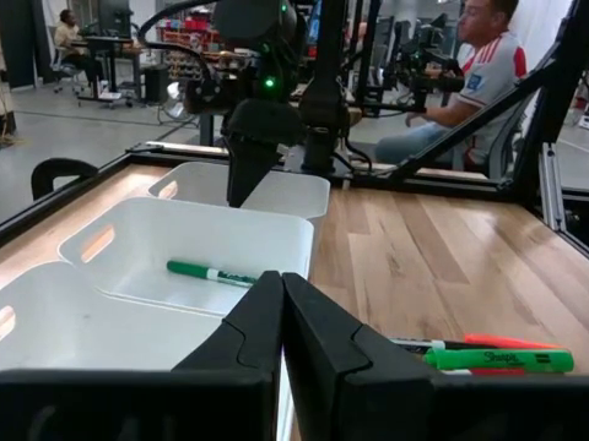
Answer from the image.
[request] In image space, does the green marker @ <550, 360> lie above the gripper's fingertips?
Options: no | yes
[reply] no
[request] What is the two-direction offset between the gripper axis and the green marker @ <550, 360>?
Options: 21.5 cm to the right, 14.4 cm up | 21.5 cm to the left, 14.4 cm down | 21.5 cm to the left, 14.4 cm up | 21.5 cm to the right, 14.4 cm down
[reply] 21.5 cm to the right, 14.4 cm down
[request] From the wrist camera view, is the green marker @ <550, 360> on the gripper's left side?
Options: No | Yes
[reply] No
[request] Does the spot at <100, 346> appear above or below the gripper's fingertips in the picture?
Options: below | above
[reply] below
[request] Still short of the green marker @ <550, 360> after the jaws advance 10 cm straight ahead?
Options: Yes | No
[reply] Yes
